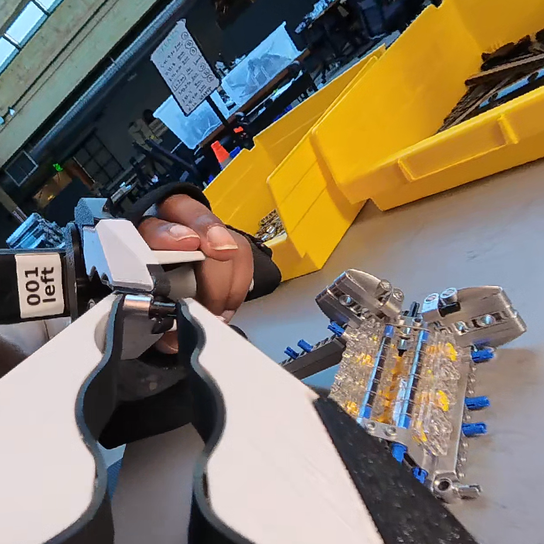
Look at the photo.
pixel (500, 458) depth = 21.2 cm
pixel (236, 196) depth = 69.3 cm
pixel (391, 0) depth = 465.3 cm
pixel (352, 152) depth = 50.5 cm
